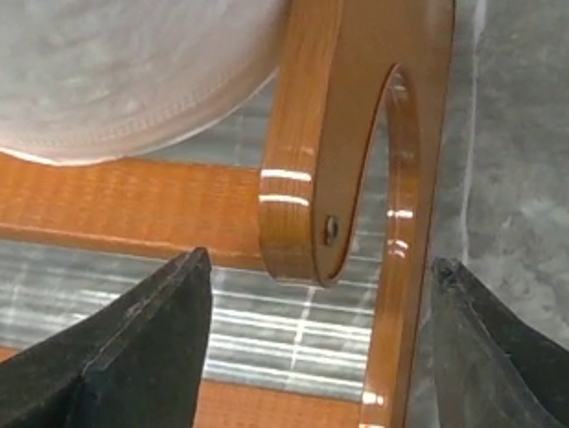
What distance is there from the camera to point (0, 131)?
161 mm

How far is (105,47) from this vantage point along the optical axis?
13.5 centimetres

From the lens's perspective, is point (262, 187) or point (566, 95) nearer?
point (262, 187)

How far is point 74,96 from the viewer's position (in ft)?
0.479

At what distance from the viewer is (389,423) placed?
27.7 centimetres

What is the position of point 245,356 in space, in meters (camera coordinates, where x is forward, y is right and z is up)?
(0.321, -0.015, -0.056)

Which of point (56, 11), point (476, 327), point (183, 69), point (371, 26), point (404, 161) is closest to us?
point (476, 327)

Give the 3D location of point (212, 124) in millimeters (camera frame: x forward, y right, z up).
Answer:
(172, -15, 19)

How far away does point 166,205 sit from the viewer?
0.170 m

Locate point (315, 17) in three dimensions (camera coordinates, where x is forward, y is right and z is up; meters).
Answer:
(0.154, 0.006, 0.038)

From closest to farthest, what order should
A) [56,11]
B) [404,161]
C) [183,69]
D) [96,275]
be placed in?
1. [56,11]
2. [183,69]
3. [404,161]
4. [96,275]

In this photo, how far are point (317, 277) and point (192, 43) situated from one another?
0.052m

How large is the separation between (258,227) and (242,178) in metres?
0.015

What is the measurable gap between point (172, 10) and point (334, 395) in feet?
0.667

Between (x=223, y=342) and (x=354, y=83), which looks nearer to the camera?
(x=354, y=83)

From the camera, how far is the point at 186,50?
5.78 inches

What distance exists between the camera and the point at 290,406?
0.304 meters

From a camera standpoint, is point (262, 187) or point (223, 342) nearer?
point (262, 187)

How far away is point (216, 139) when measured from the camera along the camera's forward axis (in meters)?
0.173

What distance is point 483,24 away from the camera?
13.05 inches

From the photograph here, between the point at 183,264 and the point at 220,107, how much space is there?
0.042m

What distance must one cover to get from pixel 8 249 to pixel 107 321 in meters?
0.270

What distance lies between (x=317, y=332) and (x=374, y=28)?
0.525 ft
